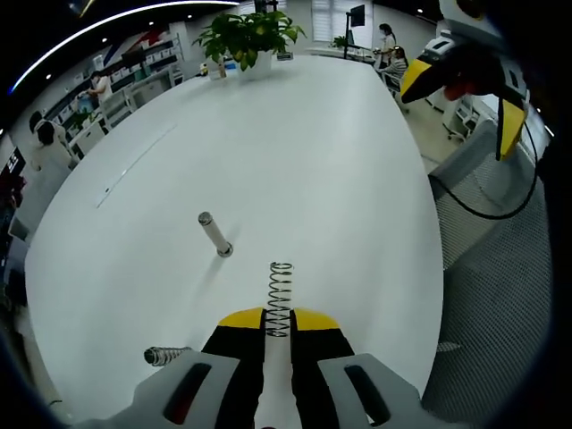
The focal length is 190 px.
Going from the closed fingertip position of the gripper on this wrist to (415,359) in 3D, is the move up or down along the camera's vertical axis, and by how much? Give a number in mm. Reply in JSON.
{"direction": "down", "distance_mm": 72}

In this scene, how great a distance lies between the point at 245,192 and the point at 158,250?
0.428 ft

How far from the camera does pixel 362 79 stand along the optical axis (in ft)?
1.98

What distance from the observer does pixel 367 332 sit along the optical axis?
135 millimetres

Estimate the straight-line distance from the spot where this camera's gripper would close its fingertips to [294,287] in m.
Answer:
0.05

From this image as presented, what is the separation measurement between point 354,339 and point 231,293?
118 mm

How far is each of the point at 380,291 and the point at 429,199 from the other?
168 millimetres

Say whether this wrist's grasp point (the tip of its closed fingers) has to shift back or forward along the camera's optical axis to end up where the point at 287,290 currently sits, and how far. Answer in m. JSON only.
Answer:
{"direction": "forward", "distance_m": 0.046}

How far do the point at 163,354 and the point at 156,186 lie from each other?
0.26 meters

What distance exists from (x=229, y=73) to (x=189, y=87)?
0.23m

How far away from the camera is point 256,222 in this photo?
0.673 ft

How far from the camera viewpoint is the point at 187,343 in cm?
13.4

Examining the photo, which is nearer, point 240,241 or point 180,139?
point 240,241

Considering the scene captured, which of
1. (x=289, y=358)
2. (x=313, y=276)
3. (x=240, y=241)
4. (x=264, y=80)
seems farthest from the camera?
(x=264, y=80)

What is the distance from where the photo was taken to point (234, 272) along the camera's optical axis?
0.573 ft

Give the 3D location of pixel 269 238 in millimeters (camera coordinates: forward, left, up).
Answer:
(194, 13, -15)

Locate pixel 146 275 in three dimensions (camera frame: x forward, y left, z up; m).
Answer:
(0.172, 0.157, -0.061)

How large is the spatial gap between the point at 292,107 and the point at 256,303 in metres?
0.41

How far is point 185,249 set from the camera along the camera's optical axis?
0.623 ft

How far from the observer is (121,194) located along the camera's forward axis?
10.13 inches

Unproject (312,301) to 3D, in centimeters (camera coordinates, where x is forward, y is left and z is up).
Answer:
(15.6, -2.7, -6.9)

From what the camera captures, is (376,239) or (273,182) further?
(273,182)

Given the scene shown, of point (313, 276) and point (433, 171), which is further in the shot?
point (433, 171)

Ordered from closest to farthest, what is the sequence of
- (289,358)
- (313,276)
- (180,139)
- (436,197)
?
1. (289,358)
2. (313,276)
3. (436,197)
4. (180,139)

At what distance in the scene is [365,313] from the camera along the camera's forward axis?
145 millimetres

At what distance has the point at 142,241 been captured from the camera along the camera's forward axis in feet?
0.65

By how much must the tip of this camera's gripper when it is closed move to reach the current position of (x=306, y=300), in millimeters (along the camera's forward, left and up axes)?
(41, -18, -10)
